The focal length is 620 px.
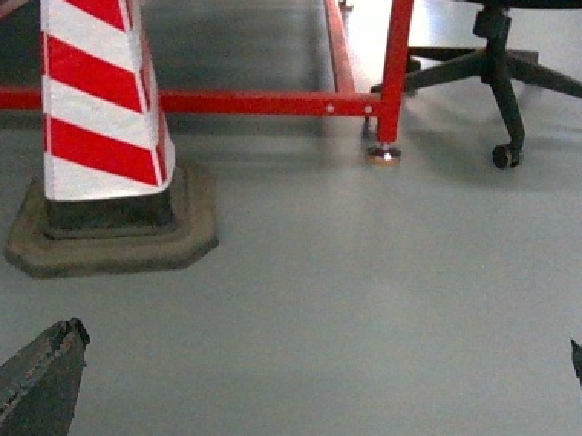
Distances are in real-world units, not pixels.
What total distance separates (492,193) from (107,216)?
0.780 metres

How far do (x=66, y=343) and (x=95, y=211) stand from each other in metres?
1.002

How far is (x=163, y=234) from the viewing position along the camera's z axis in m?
1.083

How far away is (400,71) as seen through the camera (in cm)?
129.0

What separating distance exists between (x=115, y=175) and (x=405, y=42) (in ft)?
2.098

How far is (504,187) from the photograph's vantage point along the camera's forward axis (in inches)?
52.35

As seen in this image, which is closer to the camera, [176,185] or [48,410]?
[48,410]

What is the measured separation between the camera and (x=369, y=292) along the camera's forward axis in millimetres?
1019

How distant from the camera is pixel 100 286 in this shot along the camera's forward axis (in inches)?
39.68

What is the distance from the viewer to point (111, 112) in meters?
0.987

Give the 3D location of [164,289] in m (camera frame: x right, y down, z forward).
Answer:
(-0.209, 0.118, 1.009)

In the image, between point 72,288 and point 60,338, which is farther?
point 72,288

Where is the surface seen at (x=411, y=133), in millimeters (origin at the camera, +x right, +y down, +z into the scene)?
(298, -211, 1543)

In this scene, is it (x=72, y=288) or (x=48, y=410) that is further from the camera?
(x=72, y=288)

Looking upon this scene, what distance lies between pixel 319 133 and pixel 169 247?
602mm

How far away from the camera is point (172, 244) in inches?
42.05

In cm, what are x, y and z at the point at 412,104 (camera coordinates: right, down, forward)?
(33.6, -31.6, 171.5)

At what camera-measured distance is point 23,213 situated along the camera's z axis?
3.704 feet

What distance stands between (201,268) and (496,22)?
919 mm

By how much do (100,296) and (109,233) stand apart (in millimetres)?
128

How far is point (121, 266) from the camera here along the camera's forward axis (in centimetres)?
103.5
